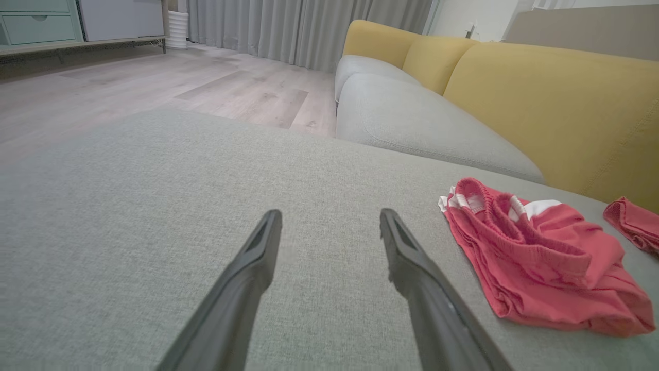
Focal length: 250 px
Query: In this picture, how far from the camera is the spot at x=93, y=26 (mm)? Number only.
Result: 1575
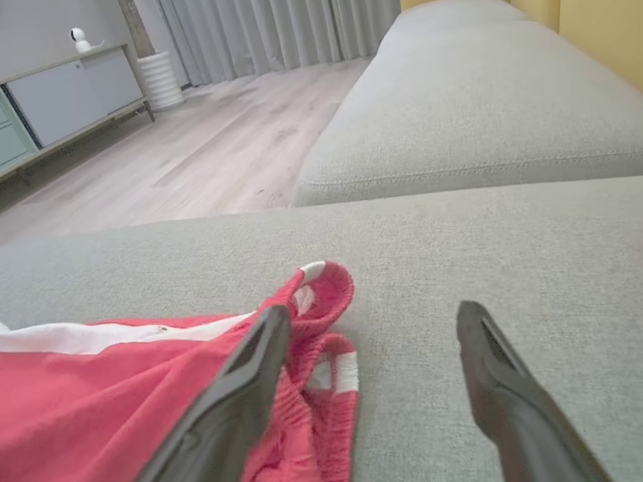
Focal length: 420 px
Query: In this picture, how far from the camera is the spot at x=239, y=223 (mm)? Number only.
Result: 453
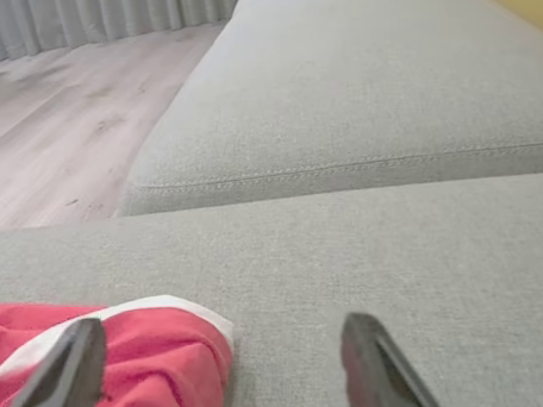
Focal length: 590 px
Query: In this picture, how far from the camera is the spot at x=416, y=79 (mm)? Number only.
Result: 681
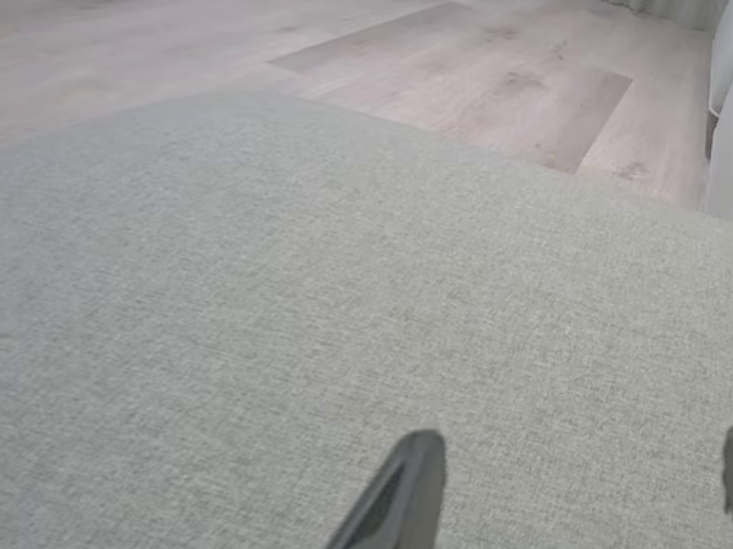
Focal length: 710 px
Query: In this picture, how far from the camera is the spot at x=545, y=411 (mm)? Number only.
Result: 229
